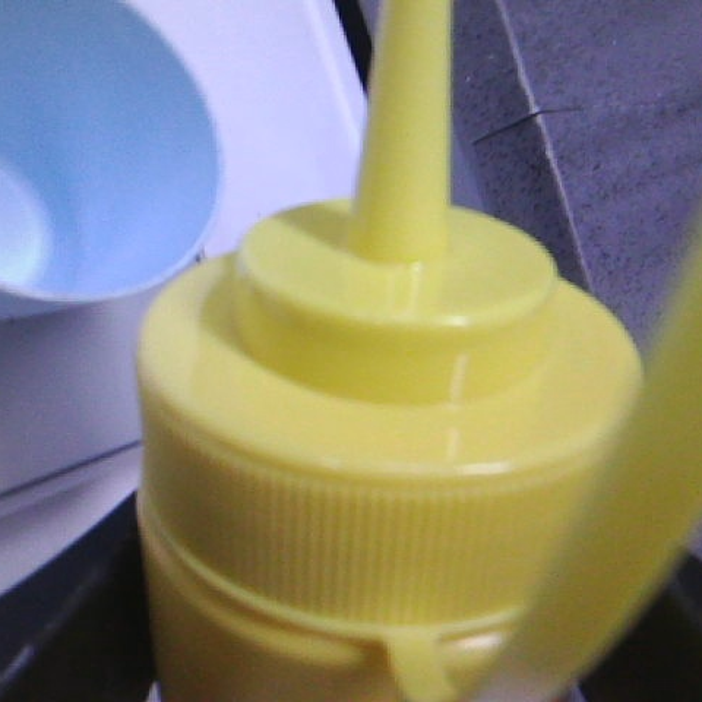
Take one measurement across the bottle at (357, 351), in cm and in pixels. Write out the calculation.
Real size ≈ 5.4 cm
Opposite edges: (139, 351), (635, 351)
Apparent size = 635 - 139 = 496 px
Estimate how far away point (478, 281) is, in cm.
7.5
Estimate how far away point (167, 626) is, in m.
0.08
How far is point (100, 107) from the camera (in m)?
0.18
